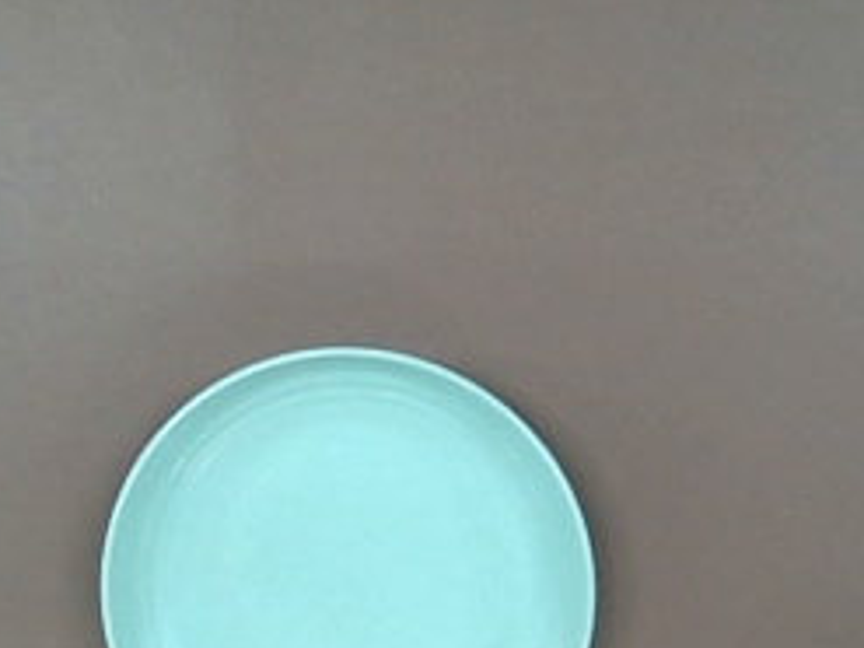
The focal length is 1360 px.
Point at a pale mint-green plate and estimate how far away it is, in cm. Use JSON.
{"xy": [344, 562], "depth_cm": 56.1}
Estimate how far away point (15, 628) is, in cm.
57.7
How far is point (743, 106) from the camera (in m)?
0.533
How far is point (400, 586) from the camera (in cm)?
56.2
